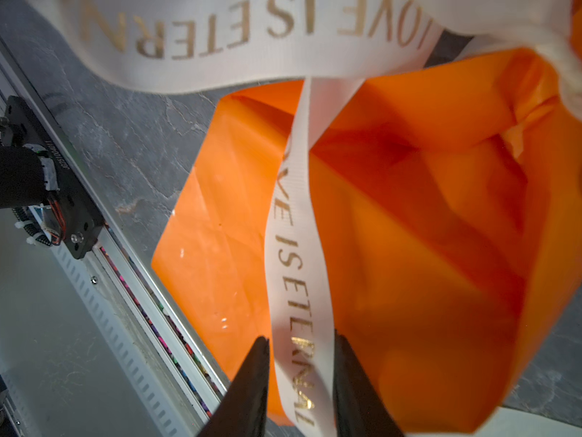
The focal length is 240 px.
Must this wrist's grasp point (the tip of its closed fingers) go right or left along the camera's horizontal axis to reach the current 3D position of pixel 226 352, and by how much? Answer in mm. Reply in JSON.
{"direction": "left", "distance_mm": 30}

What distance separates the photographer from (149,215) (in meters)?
0.245

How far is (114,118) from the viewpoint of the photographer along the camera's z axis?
0.801ft

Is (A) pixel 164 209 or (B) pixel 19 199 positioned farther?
(B) pixel 19 199

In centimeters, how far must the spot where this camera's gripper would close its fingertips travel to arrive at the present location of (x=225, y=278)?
3.8

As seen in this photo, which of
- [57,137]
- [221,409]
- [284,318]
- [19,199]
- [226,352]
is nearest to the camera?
[221,409]

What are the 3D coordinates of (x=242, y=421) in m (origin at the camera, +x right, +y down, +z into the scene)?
(-0.012, 0.047, 0.063)

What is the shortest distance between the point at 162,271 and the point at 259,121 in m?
0.071

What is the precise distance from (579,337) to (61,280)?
50.3cm

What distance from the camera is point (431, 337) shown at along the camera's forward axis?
8.0cm

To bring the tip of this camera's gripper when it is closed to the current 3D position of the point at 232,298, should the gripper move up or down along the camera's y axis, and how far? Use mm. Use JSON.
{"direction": "up", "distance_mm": 17}

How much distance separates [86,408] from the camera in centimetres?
36.9

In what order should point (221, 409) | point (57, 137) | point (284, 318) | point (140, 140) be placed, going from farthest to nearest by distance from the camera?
point (57, 137), point (140, 140), point (284, 318), point (221, 409)

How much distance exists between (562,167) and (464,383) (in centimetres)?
6.4

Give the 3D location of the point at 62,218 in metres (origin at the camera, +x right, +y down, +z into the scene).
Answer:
(-0.264, -0.001, 0.293)

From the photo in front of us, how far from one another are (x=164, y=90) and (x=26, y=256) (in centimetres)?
47.7

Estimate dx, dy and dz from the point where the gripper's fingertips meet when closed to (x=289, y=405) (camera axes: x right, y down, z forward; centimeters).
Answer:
(-0.3, 2.1, 0.2)

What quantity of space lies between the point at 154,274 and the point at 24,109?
0.253 m

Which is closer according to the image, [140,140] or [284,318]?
[284,318]

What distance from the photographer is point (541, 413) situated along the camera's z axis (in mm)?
132

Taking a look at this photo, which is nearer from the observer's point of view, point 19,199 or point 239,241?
point 239,241

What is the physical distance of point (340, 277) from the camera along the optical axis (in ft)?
0.300

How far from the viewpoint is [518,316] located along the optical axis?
0.229 ft

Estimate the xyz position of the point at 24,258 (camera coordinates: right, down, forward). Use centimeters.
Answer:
(-39.2, 5.4, 37.8)

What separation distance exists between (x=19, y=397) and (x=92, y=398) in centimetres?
24.8

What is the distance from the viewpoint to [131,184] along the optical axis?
0.818 ft

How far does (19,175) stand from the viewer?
10.29 inches
